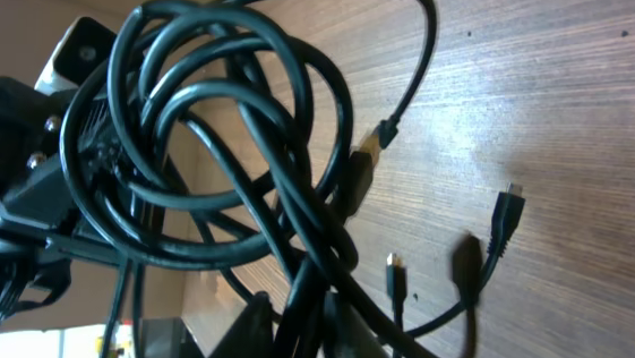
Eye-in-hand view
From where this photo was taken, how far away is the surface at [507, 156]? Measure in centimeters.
27.3 centimeters
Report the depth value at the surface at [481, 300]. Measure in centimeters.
28.4 centimeters
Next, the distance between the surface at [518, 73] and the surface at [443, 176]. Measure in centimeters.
9.6 centimeters
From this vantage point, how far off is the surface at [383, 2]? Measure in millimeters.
382 millimeters
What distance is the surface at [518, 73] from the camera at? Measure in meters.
0.268 meters
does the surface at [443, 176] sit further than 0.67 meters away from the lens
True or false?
false
